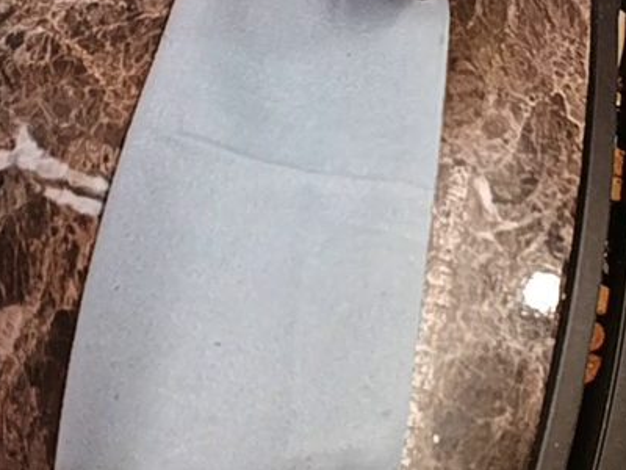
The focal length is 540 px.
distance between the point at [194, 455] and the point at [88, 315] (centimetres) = 3.6
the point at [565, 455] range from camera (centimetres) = 11.2
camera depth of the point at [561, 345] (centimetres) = 11.8
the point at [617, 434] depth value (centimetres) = 11.4
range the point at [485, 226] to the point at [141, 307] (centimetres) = 8.0
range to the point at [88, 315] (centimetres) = 10.7
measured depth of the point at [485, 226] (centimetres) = 12.3
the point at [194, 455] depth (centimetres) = 10.3
